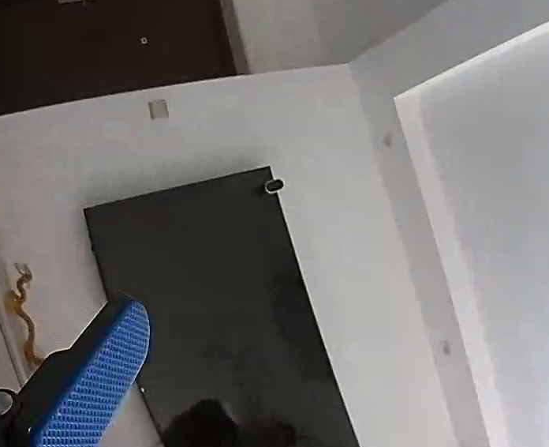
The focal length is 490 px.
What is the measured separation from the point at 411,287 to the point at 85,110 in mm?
1654

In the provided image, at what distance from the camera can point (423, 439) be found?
2.230 metres

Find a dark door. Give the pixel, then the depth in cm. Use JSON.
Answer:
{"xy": [78, 45], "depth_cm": 217.6}

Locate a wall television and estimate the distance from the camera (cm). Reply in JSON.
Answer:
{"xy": [219, 314], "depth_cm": 183.8}

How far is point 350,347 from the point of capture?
6.920ft

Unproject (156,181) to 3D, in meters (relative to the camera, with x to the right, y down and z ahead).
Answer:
(-0.455, -0.152, 1.831)

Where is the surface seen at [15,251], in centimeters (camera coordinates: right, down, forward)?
(-93.7, 12.6, 157.7)

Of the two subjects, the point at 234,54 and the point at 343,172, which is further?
the point at 234,54

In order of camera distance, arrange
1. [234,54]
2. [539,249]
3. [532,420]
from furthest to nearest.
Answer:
[234,54] → [532,420] → [539,249]

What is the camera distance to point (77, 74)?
7.088 ft

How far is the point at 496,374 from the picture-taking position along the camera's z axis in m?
2.070

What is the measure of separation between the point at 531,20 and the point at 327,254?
1263 mm

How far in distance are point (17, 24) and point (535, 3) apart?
2293 mm

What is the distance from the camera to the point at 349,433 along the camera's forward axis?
2.039 m

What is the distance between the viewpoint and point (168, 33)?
2382 millimetres

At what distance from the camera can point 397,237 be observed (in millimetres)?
2271

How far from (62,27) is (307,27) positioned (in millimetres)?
1334

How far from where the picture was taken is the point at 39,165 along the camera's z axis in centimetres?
164.6

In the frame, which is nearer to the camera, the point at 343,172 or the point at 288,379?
the point at 288,379
